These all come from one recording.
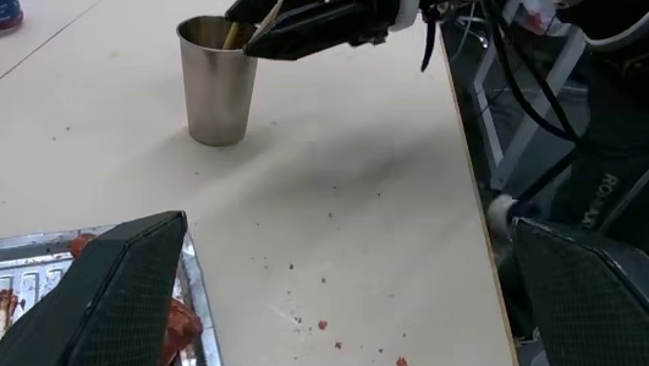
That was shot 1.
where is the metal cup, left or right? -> left
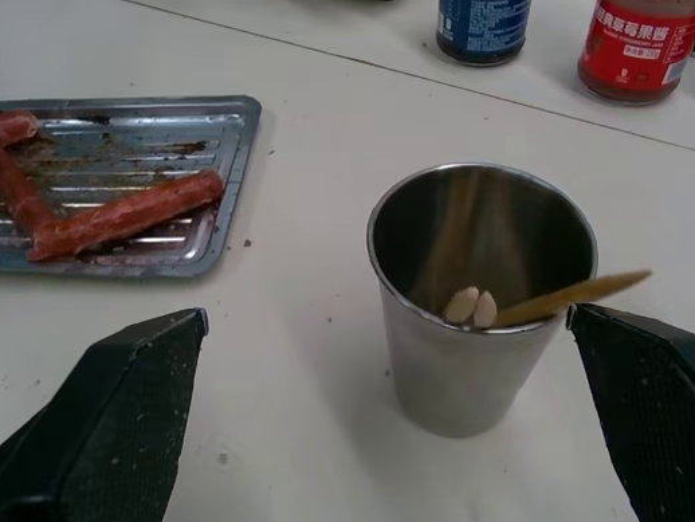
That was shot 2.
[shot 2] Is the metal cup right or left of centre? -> right
